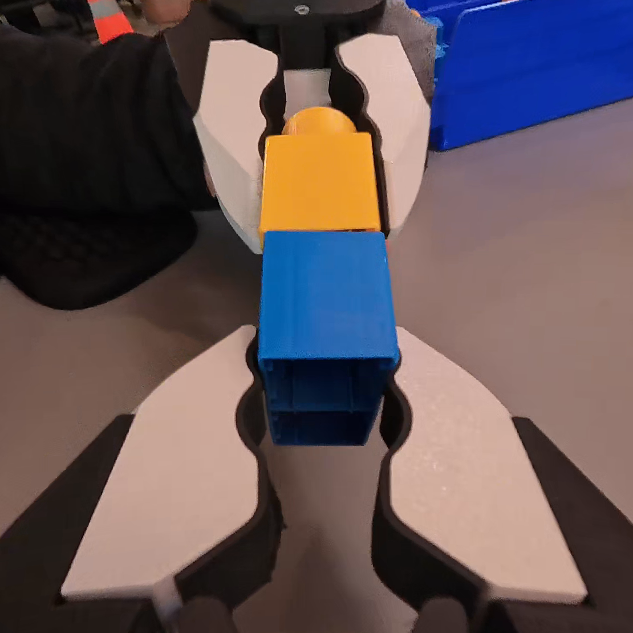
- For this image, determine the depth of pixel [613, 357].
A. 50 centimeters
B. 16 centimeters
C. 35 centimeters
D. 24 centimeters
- D
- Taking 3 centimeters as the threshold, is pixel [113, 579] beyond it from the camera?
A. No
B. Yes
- B
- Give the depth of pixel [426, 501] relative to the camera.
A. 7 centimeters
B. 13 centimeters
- A
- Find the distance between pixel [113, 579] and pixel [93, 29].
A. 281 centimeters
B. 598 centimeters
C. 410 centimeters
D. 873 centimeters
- C
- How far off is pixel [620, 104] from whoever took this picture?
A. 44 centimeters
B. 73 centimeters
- A
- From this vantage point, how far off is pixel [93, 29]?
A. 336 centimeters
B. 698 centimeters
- A
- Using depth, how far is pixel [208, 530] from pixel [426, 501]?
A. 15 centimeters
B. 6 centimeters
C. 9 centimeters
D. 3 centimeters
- D
